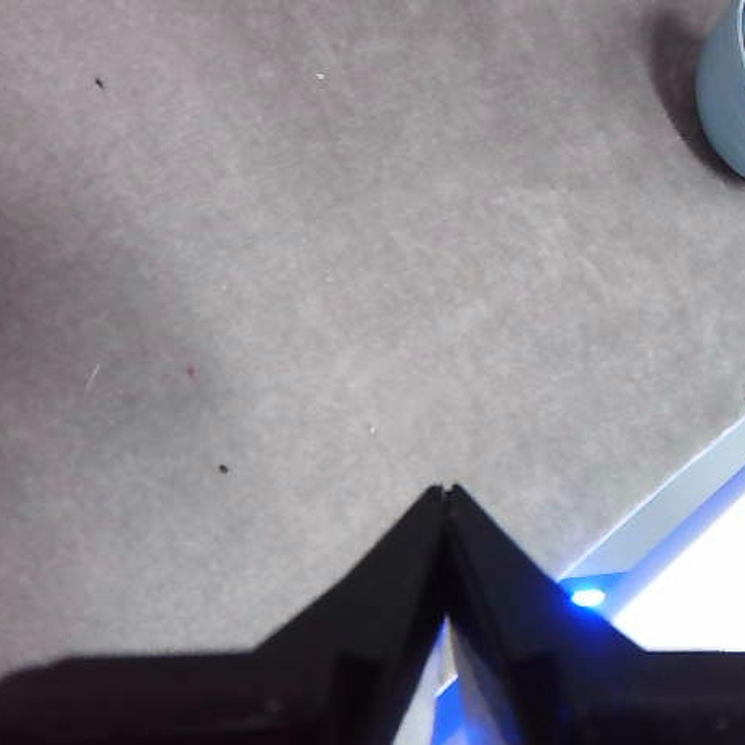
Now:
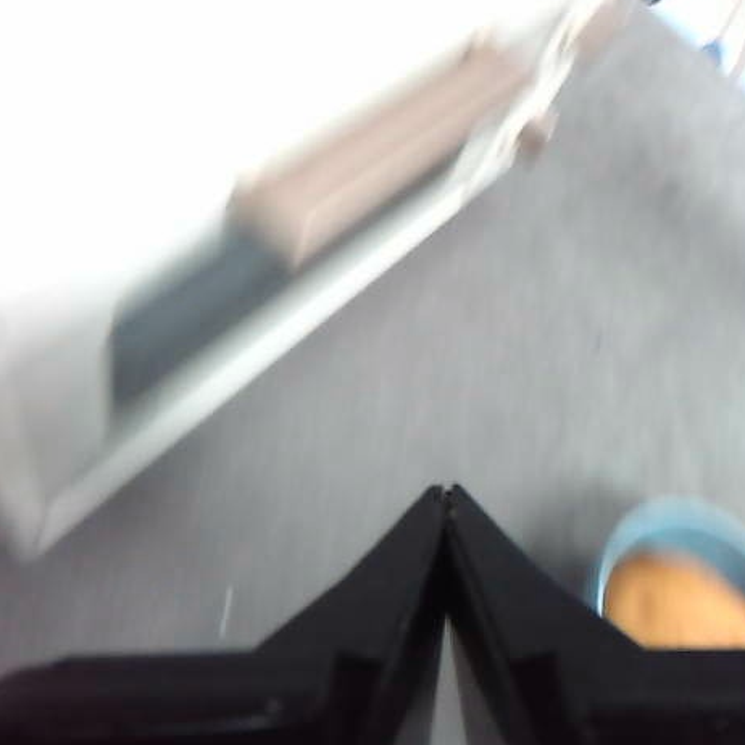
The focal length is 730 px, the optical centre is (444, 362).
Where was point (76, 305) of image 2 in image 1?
out of view
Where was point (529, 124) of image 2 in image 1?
out of view
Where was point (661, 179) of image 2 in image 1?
out of view
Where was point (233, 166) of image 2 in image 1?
out of view
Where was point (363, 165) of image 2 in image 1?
out of view
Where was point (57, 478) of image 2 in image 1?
out of view
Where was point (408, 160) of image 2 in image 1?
out of view
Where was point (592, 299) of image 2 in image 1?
out of view
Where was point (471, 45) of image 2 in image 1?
out of view
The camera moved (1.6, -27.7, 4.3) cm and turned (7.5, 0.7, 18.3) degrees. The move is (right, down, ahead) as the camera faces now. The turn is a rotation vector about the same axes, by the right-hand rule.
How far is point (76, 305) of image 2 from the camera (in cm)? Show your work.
Same point in image 1: out of view, so can't triangulate
Depth ≈ 19.4 cm
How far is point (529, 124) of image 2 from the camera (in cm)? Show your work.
Same point in image 1: out of view, so can't triangulate
Depth ≈ 43.1 cm
